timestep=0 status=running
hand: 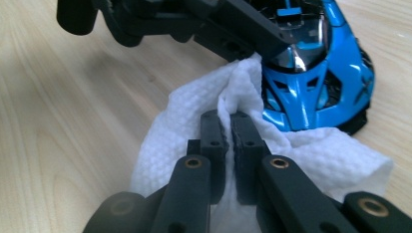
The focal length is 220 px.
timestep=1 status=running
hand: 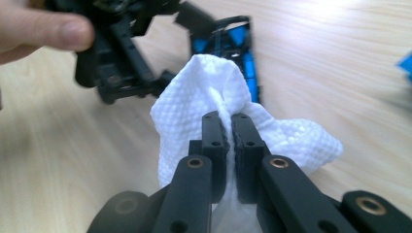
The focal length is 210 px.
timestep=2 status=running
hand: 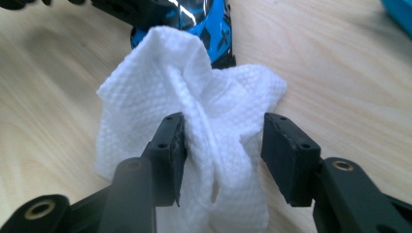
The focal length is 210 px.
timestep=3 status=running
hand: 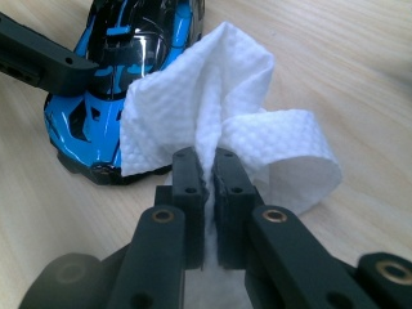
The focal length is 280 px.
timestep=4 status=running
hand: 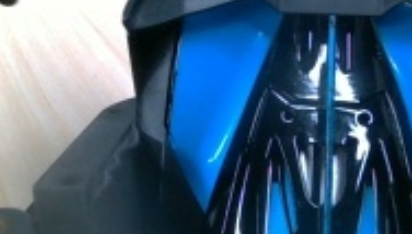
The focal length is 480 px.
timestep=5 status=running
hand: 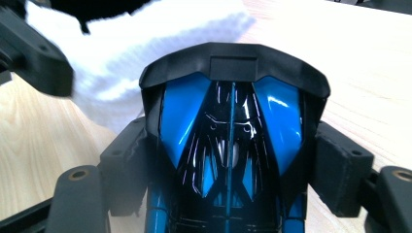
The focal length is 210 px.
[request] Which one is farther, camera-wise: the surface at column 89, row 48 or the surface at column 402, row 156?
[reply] My answer is the surface at column 402, row 156.
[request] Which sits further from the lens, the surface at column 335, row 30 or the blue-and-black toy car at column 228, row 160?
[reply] Farther: the surface at column 335, row 30
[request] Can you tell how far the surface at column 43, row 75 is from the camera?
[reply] I'd say 3.5 in.
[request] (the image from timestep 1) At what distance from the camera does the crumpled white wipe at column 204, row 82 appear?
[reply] It's 3.6 in away.
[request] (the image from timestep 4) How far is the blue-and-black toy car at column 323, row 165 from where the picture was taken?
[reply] I'd say 2.9 in.
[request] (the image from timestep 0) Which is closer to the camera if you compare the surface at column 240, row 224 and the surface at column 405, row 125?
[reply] Pretty sure it's the surface at column 240, row 224.
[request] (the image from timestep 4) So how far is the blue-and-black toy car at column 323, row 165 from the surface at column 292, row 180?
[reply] About 0.2 in.
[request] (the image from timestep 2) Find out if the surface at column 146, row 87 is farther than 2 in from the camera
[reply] yes
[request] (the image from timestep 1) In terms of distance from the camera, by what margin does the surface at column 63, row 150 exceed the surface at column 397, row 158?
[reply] Roughly 3.0 in.
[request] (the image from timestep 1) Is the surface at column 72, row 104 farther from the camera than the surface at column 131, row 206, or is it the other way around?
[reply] The surface at column 72, row 104 is more distant.
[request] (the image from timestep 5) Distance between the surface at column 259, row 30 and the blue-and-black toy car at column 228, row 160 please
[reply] Best guess: 13.0 in.
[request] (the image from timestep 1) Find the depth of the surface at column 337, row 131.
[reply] The surface at column 337, row 131 sits about 6.0 in away.
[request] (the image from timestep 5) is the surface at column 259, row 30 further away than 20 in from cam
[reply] no
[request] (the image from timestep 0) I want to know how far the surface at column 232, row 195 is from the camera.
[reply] Somewhere near 3.0 in.
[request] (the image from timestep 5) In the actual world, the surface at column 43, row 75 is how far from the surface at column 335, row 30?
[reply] roughly 14.4 in
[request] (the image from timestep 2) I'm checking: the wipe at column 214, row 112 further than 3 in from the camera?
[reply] yes
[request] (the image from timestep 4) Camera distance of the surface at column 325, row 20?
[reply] It's 3.0 in away.
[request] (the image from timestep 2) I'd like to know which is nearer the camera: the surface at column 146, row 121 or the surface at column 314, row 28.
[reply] The surface at column 146, row 121 sits closer.
